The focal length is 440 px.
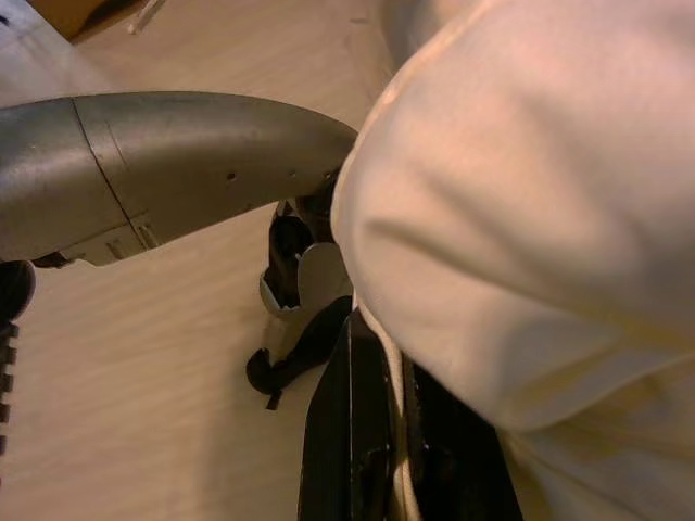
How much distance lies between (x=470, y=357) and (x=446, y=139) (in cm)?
3.1

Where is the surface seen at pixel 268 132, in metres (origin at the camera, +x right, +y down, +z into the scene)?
(-0.050, -0.077, 0.281)

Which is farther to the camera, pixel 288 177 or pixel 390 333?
pixel 288 177

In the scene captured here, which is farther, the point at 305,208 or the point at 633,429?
the point at 305,208

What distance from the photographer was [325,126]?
0.315 m

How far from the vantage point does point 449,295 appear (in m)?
0.066

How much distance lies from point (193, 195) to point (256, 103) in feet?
0.238

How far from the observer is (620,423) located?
0.222 ft

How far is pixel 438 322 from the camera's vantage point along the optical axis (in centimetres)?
6.7

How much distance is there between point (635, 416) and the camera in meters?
0.066

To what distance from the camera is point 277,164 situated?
11.45 inches

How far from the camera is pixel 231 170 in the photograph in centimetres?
27.3

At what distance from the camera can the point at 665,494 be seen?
6.7 centimetres

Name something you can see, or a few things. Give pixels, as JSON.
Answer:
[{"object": "wooden floor", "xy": [141, 358]}, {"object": "cloth", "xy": [521, 240]}]

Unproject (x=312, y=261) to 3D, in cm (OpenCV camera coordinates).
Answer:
(-3.3, 0.5, 40.6)

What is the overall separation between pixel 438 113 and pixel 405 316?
0.031m

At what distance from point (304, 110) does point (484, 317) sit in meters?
0.273

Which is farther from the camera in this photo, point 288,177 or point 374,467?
point 288,177
